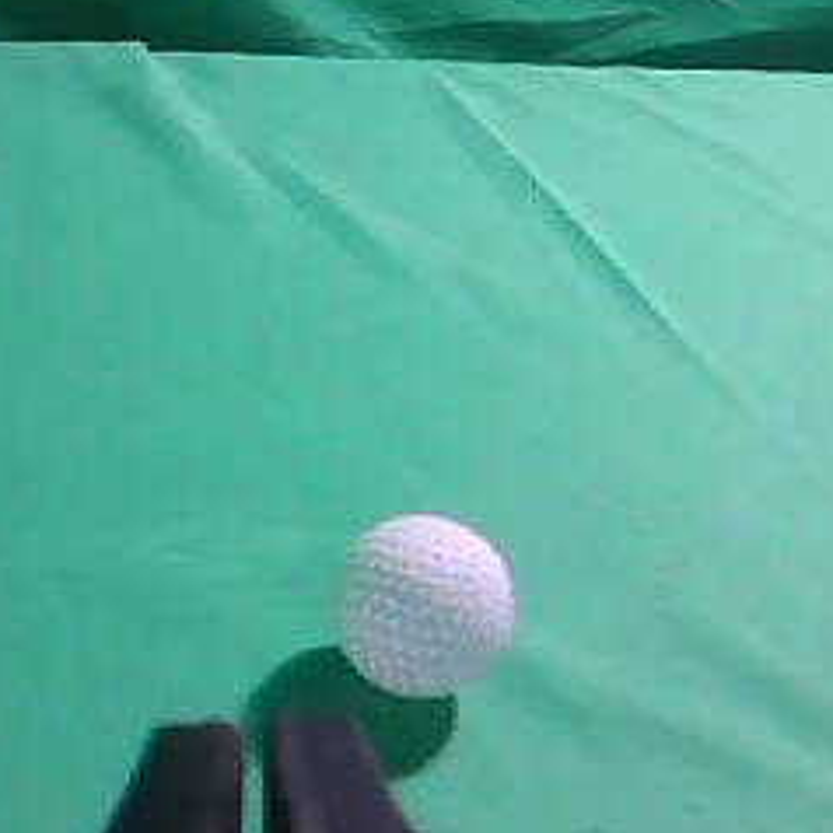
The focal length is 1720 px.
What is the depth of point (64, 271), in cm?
55.0
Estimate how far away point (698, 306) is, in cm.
58.8
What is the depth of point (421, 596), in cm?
36.8
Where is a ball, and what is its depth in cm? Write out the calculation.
Location: (425, 614)
Opposite edges: (427, 516), (427, 694)
Size in pixels = 694 - 516 = 178 px
Actual size ≈ 3.9 cm
Distance from the camera = focal length * actual size / size in pixels = 1720 * 3.9 / 178 = 37.7 cm
